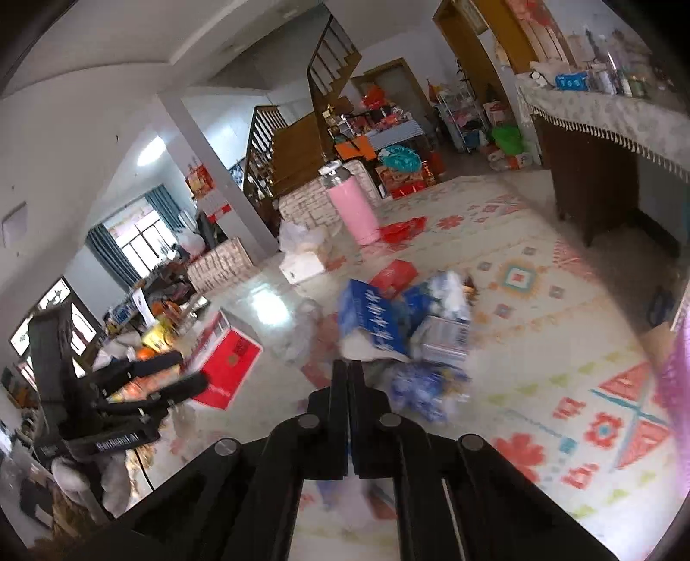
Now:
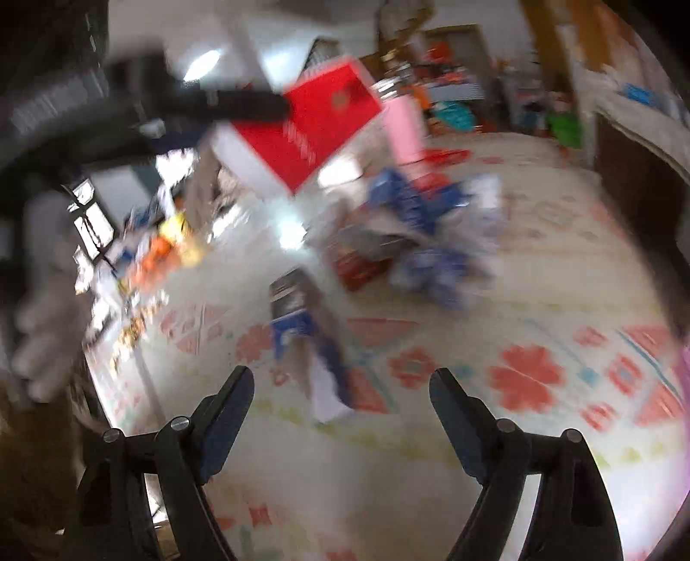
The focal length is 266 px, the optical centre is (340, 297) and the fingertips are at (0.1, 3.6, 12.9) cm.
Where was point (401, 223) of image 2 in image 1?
[376, 346]
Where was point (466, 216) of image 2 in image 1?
[437, 326]
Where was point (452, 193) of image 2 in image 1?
[419, 296]
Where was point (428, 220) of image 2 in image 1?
[401, 337]
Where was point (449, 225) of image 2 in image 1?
[422, 341]
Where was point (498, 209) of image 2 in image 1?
[465, 308]
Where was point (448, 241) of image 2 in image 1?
[424, 355]
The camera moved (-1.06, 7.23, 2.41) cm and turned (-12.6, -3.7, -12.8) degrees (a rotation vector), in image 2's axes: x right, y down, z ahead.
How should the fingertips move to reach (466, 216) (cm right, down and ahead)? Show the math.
Match in image 1: (437, 326)
Lens distortion: too large to triangulate
Depth ≈ 21.6 cm
Right of the camera ≈ 11.6 cm
Down from the camera ≈ -7.5 cm
Offset = (right, down, depth) - fingertips = (11.6, -7.5, 21.6) - (0.1, 3.6, 12.9) = (11.5, -11.1, 8.7) cm
Is that point where the fingertips would close? no
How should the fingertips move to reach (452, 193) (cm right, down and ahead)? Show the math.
Match in image 1: (419, 296)
Lens distortion: too large to triangulate
Depth ≈ 25.1 cm
Right of the camera ≈ 12.0 cm
Down from the camera ≈ -11.2 cm
Offset = (right, down, depth) - fingertips = (12.0, -11.2, 25.1) - (0.1, 3.6, 12.9) = (11.9, -14.8, 12.2) cm
Is that point where the fingertips would close? no
